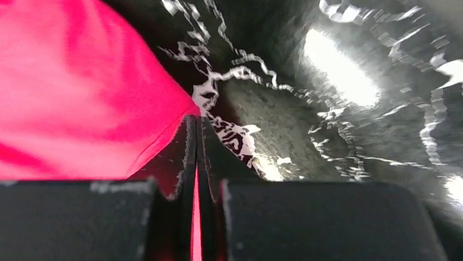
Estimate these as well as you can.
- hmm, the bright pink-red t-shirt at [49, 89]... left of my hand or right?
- From what I can see, left.
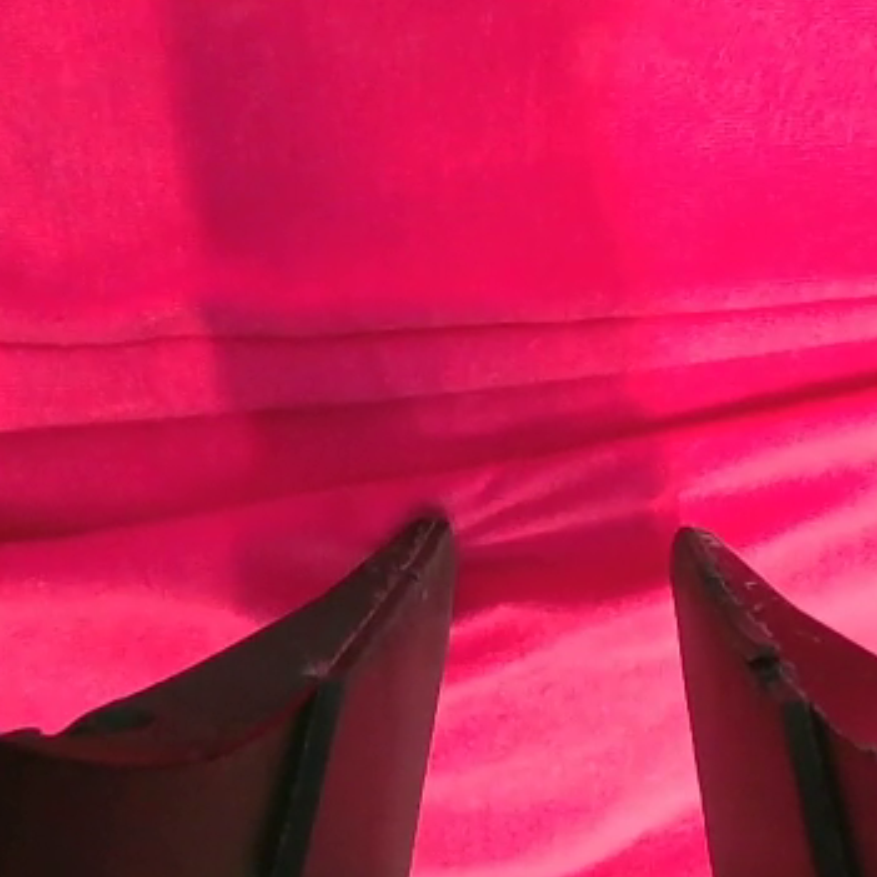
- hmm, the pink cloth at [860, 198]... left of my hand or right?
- From what I can see, right.
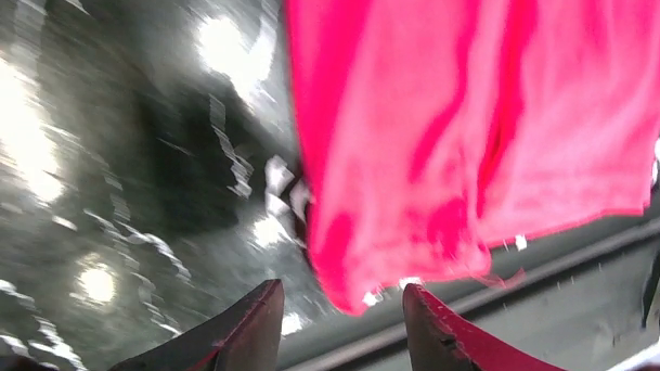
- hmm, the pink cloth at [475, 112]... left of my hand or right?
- From what I can see, right.
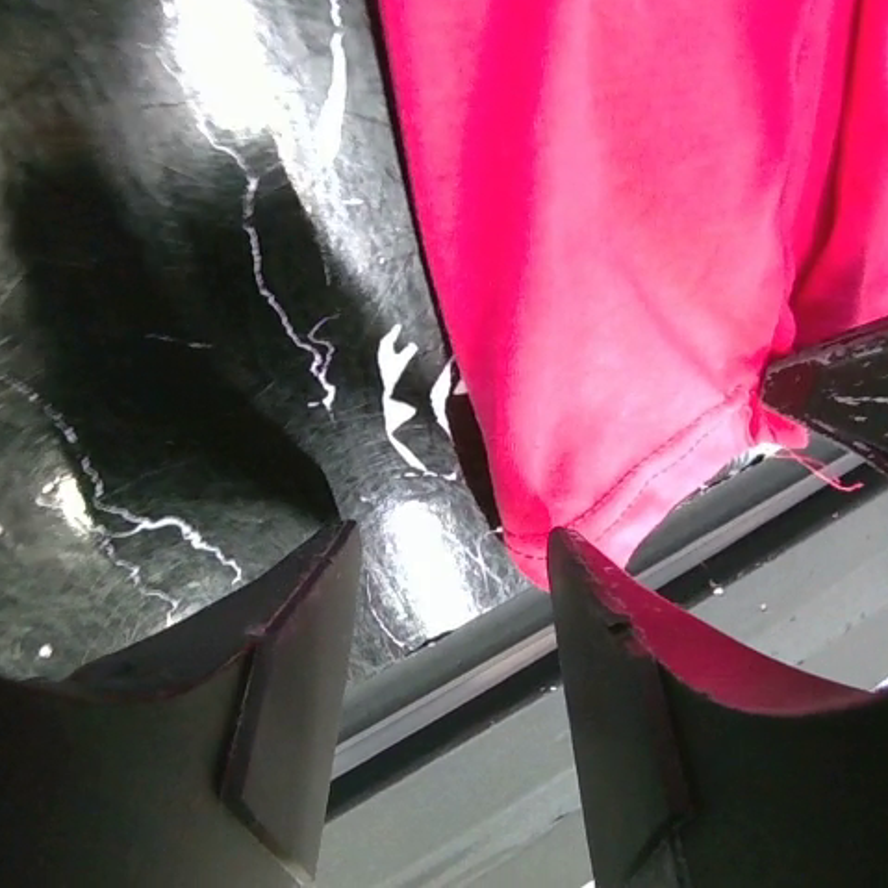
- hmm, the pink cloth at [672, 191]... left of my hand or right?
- From what I can see, right.
